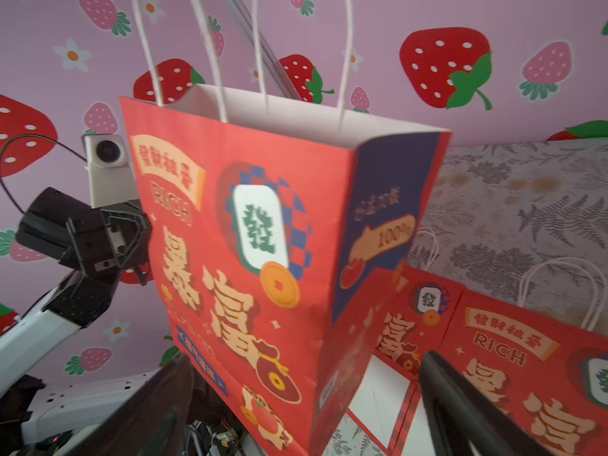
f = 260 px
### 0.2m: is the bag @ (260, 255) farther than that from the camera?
No.

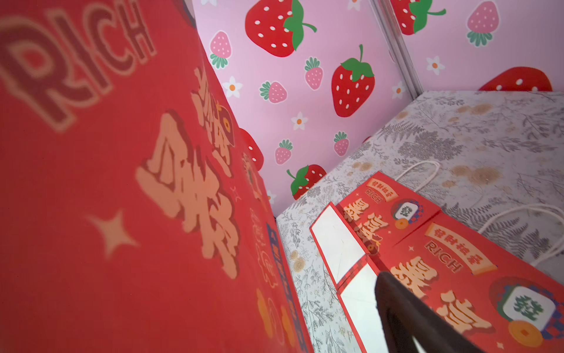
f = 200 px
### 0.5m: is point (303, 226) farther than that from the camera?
Yes.

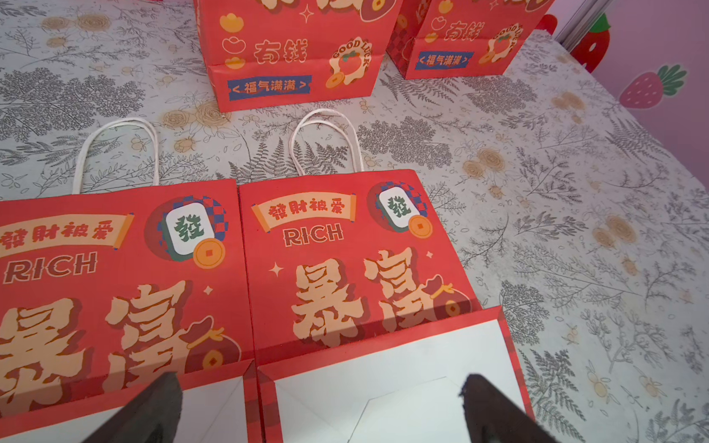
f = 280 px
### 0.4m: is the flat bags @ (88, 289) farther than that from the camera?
No.

